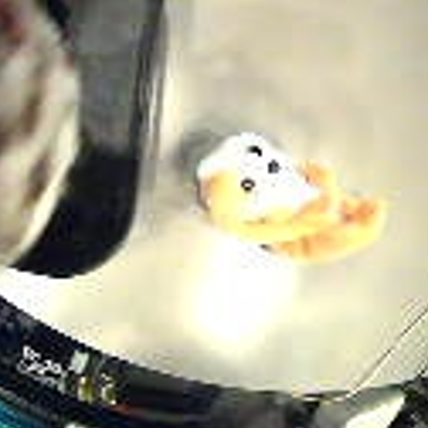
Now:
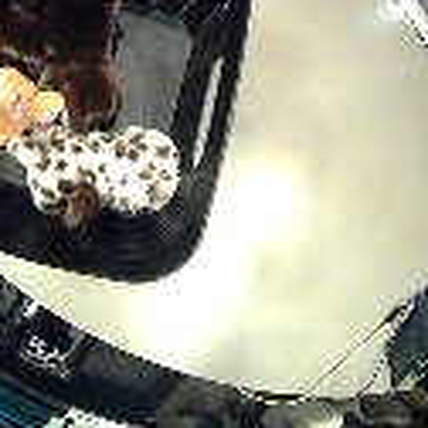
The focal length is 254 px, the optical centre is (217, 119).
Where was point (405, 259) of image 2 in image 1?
out of view
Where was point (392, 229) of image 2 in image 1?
out of view
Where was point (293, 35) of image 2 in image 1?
out of view
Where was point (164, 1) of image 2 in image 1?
out of view
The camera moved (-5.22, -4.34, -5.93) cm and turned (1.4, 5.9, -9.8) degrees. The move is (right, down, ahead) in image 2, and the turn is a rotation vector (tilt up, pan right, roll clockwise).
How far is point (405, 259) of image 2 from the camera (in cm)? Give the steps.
Match in image 1: out of view, so can't triangulate
Depth by eye ≈ 49.4 cm
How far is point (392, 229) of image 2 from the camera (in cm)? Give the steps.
Match in image 1: out of view, so can't triangulate
Depth by eye ≈ 47.7 cm
